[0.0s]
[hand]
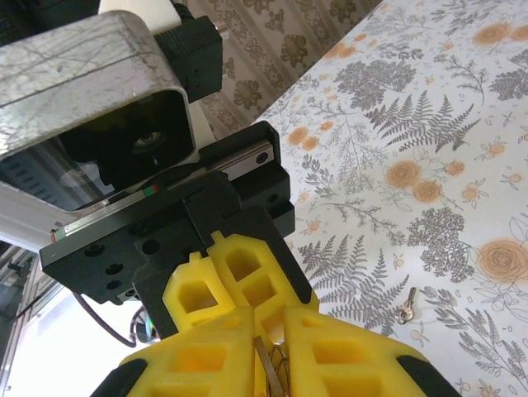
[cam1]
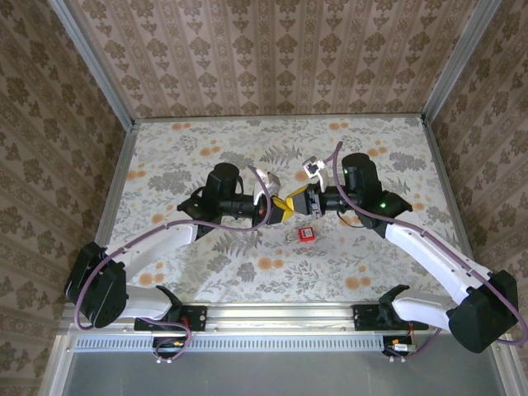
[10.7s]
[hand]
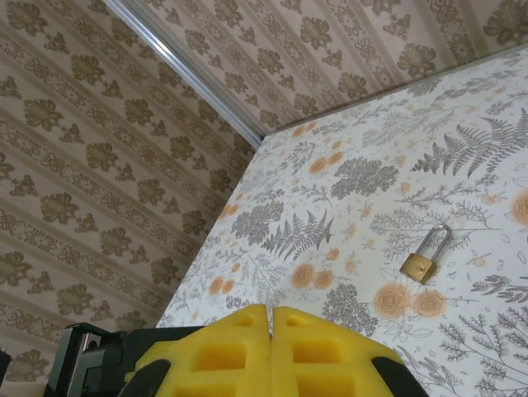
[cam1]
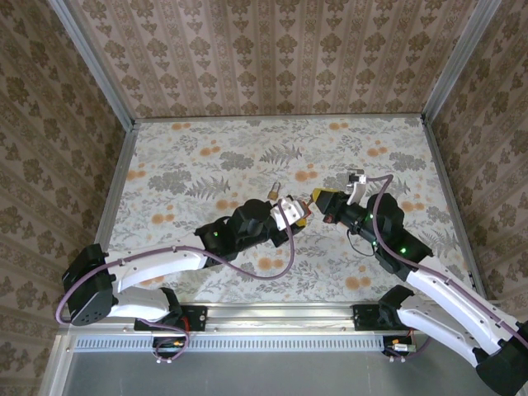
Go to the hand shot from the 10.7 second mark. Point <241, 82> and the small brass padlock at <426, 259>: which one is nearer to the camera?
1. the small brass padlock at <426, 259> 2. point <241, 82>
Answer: 1.
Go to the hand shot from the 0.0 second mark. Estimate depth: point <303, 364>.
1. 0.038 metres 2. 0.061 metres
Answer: 2.
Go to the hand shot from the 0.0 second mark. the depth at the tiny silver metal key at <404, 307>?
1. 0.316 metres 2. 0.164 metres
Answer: 1.
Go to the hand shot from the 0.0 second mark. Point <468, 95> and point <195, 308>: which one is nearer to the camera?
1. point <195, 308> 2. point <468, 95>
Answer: 1.
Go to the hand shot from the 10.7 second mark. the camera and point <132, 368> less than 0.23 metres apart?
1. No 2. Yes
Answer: 2.
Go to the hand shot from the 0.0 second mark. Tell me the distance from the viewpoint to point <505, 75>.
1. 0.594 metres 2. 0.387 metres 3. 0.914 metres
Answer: 2.
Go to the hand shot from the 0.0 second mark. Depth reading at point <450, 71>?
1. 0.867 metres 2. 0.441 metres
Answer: 2.
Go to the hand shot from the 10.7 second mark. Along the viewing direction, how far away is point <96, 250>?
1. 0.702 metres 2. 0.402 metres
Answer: 1.
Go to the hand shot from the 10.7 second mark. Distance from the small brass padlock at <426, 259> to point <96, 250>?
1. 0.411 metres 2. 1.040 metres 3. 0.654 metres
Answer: 3.
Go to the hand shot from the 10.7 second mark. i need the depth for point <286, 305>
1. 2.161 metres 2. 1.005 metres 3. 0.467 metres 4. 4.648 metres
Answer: 3.
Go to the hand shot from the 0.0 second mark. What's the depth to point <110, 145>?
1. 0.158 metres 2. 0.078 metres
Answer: 2.
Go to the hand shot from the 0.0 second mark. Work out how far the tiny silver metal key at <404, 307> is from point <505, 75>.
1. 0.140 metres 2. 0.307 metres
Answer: 2.
